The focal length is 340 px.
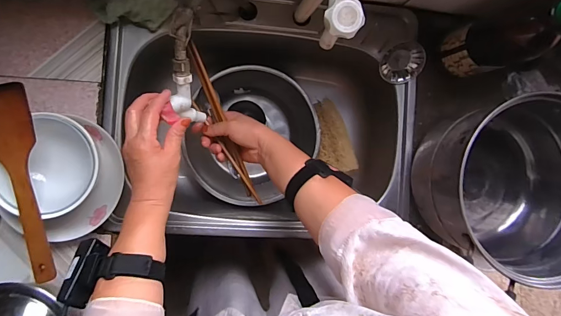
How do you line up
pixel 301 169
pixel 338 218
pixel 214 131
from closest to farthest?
pixel 338 218 < pixel 301 169 < pixel 214 131

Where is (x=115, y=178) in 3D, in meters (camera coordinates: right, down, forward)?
(-0.266, 0.033, 0.535)

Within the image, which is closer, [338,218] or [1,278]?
[338,218]

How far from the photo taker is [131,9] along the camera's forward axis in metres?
0.511

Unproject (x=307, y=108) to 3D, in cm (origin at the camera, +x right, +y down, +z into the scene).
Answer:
(5.3, -9.9, 67.2)

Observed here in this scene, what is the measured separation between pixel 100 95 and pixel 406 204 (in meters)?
0.561

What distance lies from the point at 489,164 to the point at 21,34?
0.854 meters

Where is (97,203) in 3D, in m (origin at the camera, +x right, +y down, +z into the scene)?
(-0.287, 0.070, 0.524)

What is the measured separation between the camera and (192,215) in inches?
22.93

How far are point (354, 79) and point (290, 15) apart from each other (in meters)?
0.216

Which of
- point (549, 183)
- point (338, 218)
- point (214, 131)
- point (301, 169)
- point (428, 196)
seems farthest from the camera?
point (549, 183)

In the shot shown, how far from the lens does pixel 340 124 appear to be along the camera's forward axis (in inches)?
27.37

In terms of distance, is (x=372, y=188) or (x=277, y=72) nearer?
(x=277, y=72)

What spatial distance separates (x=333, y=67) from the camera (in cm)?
75.1

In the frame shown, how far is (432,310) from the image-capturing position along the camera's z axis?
279 mm

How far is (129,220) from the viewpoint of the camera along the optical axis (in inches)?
15.65

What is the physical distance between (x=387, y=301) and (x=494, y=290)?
87 mm

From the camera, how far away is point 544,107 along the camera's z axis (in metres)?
0.568

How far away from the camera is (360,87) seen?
72.0 cm

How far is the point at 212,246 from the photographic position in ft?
4.044

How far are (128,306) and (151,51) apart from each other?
0.397 metres

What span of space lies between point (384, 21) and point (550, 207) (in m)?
0.442
